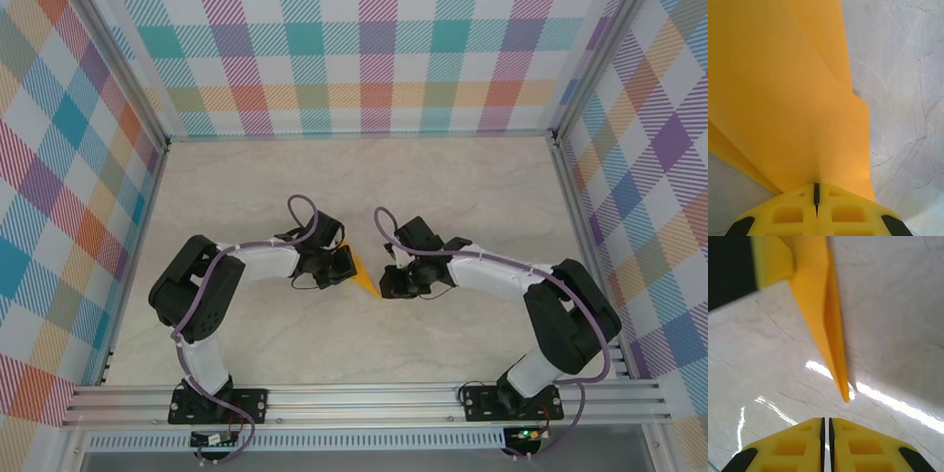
depth gap point column 889, row 104 vs the paper plane near column 772, row 86: 4 cm.
point column 881, row 26 z-depth: 9 cm.
point column 926, row 150 z distance from camera: 15 cm.
